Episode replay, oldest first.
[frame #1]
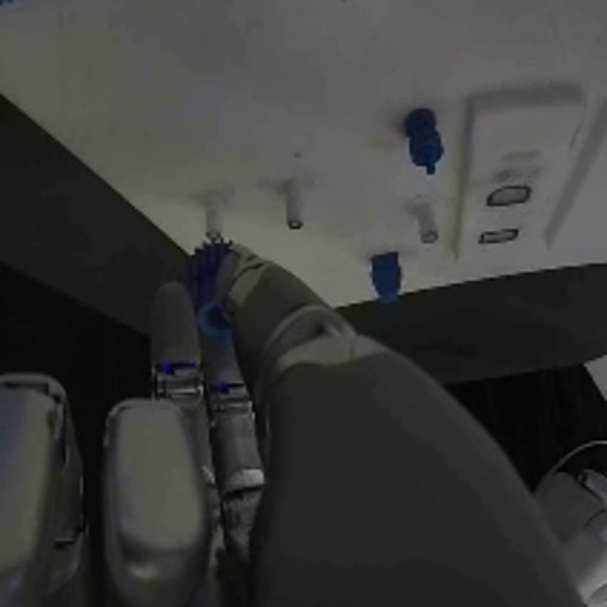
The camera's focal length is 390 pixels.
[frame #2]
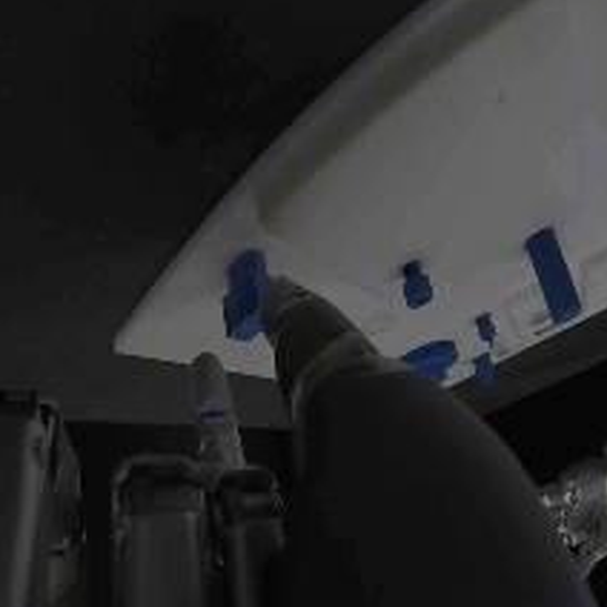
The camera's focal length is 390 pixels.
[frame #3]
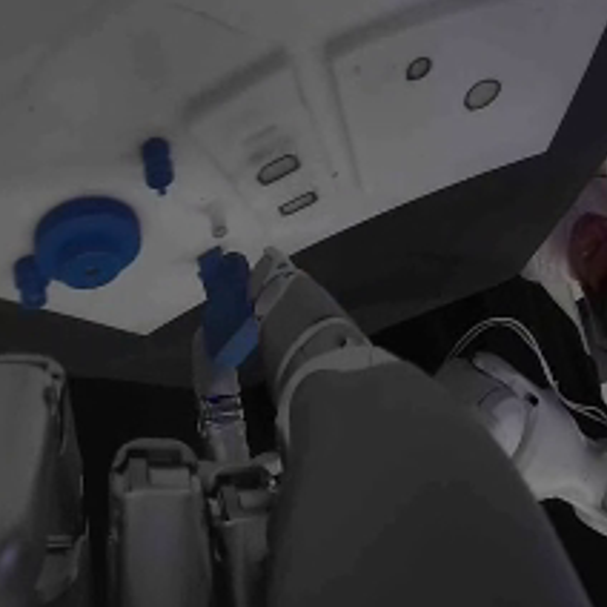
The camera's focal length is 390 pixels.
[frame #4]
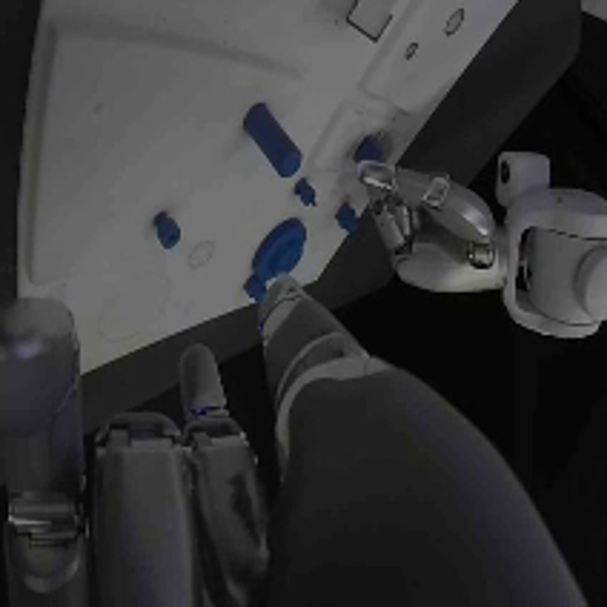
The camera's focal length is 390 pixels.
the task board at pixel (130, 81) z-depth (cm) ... 15
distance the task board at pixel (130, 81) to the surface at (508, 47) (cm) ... 43
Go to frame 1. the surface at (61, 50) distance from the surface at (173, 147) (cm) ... 6
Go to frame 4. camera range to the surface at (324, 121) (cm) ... 29
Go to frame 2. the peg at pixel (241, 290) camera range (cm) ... 16
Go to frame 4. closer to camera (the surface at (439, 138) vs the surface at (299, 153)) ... surface at (299, 153)
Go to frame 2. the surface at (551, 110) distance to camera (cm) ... 12
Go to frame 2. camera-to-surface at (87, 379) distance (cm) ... 22
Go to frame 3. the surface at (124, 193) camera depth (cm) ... 19
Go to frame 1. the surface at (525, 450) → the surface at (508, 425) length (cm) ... 10
